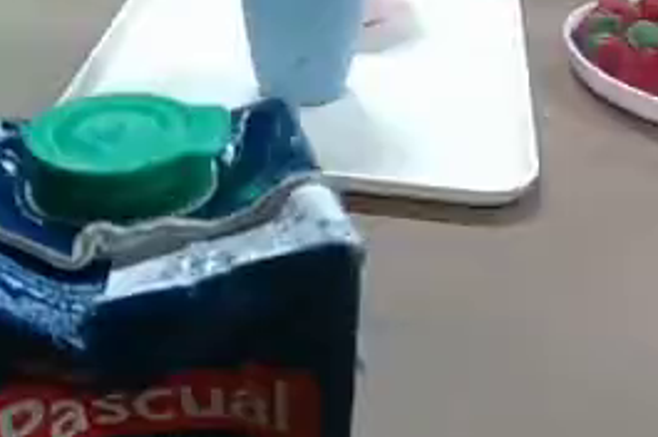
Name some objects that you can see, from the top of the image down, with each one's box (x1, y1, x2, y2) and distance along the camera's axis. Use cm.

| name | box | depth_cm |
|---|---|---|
| red strawberry | [574, 10, 623, 52] | 64.0 |
| red strawberry | [591, 37, 636, 82] | 61.4 |

